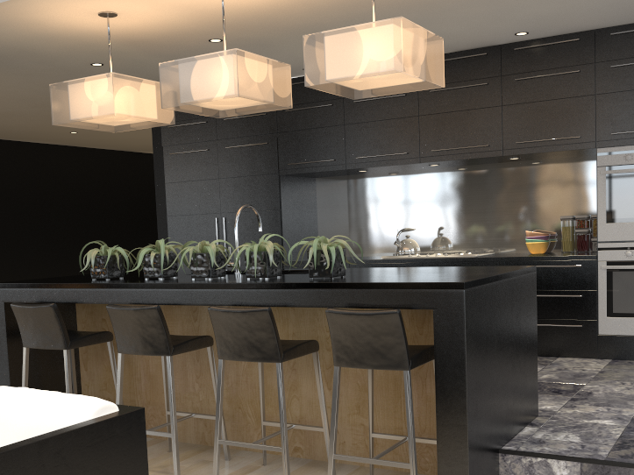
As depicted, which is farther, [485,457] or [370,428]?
[370,428]

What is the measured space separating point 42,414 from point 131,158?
35.2 feet

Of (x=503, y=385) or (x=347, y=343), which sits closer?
(x=347, y=343)

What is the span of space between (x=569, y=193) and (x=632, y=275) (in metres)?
1.13

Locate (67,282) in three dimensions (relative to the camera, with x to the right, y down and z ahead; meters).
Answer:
(-1.48, 0.27, 4.55)

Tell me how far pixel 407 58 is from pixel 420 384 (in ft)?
5.39

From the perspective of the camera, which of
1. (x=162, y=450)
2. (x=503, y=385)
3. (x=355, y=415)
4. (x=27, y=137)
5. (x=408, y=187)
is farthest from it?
(x=27, y=137)

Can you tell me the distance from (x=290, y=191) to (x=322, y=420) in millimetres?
3818

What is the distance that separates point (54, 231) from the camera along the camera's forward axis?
11387 millimetres

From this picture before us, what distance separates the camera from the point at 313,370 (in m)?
4.35

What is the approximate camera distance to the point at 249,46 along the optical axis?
6.04 metres

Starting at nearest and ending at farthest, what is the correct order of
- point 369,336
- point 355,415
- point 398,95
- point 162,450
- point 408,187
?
point 369,336 < point 355,415 < point 162,450 < point 398,95 < point 408,187

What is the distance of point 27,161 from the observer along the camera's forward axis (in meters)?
11.0

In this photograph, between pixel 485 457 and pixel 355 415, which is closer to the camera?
pixel 485 457

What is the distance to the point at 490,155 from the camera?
21.0 ft

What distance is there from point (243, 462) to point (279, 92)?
2.15m

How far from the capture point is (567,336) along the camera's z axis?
6.11m

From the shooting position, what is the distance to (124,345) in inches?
166

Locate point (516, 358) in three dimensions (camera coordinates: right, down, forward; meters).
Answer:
(1.02, 0.62, 3.94)

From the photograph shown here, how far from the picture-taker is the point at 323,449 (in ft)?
14.2

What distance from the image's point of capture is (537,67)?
6.19 metres

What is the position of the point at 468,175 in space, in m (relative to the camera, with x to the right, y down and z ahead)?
(1.39, -0.56, 7.21)

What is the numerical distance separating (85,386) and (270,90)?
2.42 m
